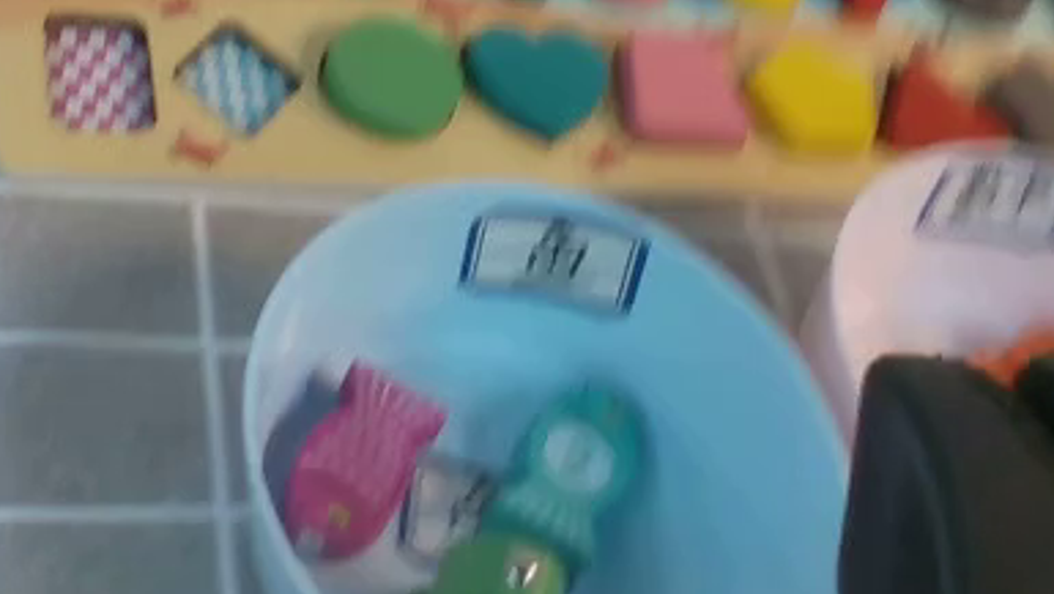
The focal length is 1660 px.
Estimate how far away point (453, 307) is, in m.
0.359
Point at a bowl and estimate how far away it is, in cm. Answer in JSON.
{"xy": [496, 297], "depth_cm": 35.8}
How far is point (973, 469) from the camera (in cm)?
9.4
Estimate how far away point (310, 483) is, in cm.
32.2
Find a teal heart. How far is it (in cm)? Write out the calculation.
Location: (546, 80)
Endpoints: (470, 41), (597, 104)
Span in the image = sqrt((597 - 470)^2 + (104 - 41)^2) = 142 px
Physical span: about 3.5 cm
Distance from the camera = focal length * physical span / span in the image = 1660 * 3.5 / 142 = 40.9 cm
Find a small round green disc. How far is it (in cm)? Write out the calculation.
Location: (392, 78)
Endpoints: (329, 46), (454, 108)
Span in the image = sqrt((454 - 329)^2 + (108 - 46)^2) = 140 px
Physical span: about 3.3 cm
Distance from the camera = focal length * physical span / span in the image = 1660 * 3.3 / 140 = 39.1 cm
